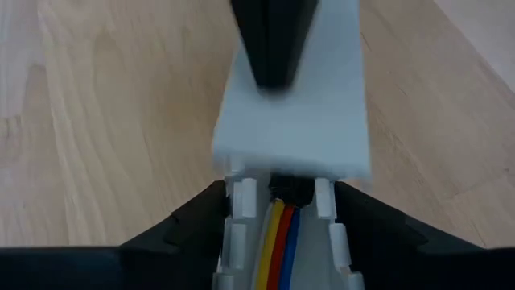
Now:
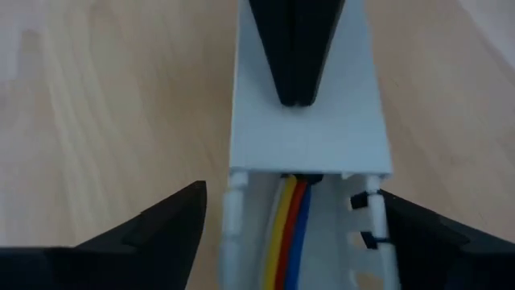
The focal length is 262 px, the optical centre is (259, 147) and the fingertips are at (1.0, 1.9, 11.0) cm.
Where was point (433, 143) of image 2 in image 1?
[435, 169]
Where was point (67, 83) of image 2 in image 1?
[71, 115]
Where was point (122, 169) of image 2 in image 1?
[122, 201]
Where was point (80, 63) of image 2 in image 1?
[84, 95]
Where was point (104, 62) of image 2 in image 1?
[107, 94]
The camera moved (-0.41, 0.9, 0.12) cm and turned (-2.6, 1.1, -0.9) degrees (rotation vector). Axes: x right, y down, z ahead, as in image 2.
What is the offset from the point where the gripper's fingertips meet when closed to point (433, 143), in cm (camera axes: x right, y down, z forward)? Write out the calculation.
Match in image 1: (435, 169)
Lens distortion: small
With the camera's turn undone = (435, 169) rotated by (2.6, -1.1, 0.9) degrees = (427, 160)
Shift in y = 160 − 143 = 17 px
Pixels from centre = 160 − 147 = 13 px
Depth = (focal length × move down − pixels from centre × move ahead) / shift = (262 × 0.9 − 13 × 0.12) / 17 = (235.8 − 1.56) / 17 = 234.24 / 17 = 13.8 cm
Right of the camera = (x − centre x) × depth / focal length = (433 − 259) × 13.8 / 262 = 9.2 cm
Down from the camera = (y − centre y) × depth / focal length = (143 − 147) × 13.8 / 262 = -0.2 cm
From the fingertips = (right, down, depth) − fingertips = (9.2, -0.2, 13.8) − (1.0, 1.9, 11.0) = (8.2, -2.1, 2.8) cm
Between the fingers? no
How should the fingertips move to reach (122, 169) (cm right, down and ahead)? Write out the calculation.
Match in image 1: (122, 201)
Lens distortion: small
With the camera's turn undone = (122, 201) rotated by (2.6, -1.1, 0.9) degrees = (116, 187)
Shift in y = 187 − 169 = 18 px
Pixels from centre = 187 − 147 = 40 px
Depth = (focal length × move down − pixels from centre × move ahead) / shift = (262 × 0.9 − 40 × 0.12) / 18 = (235.8 − 4.8) / 18 = 231 / 18 = 12.8 cm
Right of the camera = (x − centre x) × depth / focal length = (122 − 259) × 12.8 / 262 = -6.7 cm
Down from the camera = (y − centre y) × depth / focal length = (169 − 147) × 12.8 / 262 = 1.1 cm
From the fingertips = (right, down, depth) − fingertips = (-6.7, 1.1, 12.8) − (1.0, 1.9, 11.0) = (-7.7, -0.8, 1.8) cm
Between the fingers? no
